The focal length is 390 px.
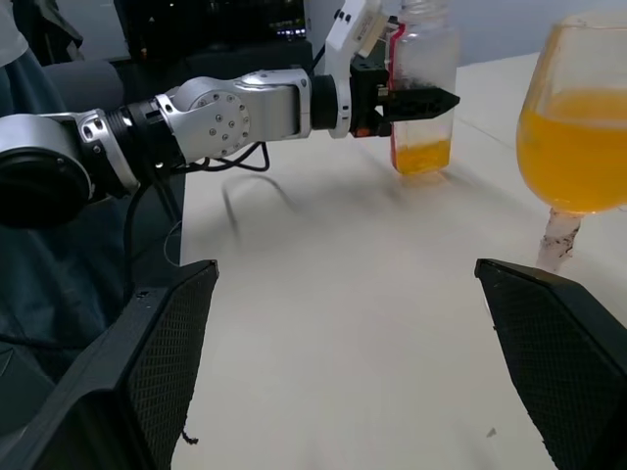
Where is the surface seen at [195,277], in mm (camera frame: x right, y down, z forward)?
(-25, 10, 87)

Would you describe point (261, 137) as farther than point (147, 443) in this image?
Yes

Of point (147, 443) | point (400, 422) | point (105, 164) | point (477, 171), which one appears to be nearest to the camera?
point (147, 443)

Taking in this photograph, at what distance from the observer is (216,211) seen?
409 millimetres

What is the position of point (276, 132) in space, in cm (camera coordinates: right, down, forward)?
(-2.7, -9.0, 34.3)

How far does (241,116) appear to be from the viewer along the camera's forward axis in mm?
317

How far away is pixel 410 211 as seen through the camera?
36.7cm

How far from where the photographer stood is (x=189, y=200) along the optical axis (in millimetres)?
434

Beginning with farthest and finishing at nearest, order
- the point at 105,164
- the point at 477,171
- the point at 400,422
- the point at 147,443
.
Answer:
the point at 477,171
the point at 105,164
the point at 400,422
the point at 147,443

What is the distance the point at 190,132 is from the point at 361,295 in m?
0.184

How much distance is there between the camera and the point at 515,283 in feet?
0.283

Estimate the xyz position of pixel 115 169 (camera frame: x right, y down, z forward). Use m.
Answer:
(-0.149, -0.050, 0.299)

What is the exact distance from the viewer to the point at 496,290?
0.096 metres

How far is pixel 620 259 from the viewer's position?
0.924ft

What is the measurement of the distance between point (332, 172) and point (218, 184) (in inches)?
5.28

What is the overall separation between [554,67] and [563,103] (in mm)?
18

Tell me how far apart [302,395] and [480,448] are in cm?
9.8

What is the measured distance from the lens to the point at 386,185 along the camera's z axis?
41.1 cm

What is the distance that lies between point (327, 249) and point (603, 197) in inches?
7.93

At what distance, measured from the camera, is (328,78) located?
335mm

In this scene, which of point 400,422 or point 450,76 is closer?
point 400,422

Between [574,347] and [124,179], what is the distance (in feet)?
1.024

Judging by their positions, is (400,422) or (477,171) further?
(477,171)
